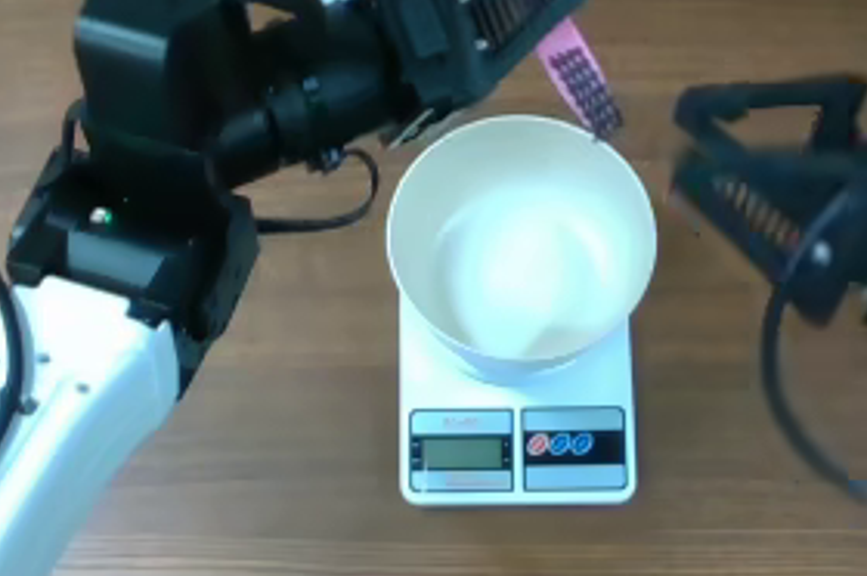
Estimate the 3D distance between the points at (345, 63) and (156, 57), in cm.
10.9
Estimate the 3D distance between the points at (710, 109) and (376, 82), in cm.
14.4
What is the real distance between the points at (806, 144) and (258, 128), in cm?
21.8
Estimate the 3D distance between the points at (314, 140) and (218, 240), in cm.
6.8
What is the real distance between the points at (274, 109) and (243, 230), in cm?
5.4
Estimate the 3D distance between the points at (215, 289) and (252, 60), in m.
0.090
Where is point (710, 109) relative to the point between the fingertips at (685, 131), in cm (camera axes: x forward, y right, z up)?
4.2, 1.8, 1.9
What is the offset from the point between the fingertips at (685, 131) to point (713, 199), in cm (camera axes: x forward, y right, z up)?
-4.4, 0.3, -3.5
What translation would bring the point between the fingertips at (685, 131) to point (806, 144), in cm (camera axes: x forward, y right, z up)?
-6.2, 3.3, -1.8
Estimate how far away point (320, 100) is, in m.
0.578
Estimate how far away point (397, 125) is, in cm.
62.0
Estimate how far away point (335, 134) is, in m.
0.592
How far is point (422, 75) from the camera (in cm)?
56.3
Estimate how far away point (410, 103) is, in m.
0.586
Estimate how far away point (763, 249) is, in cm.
52.0
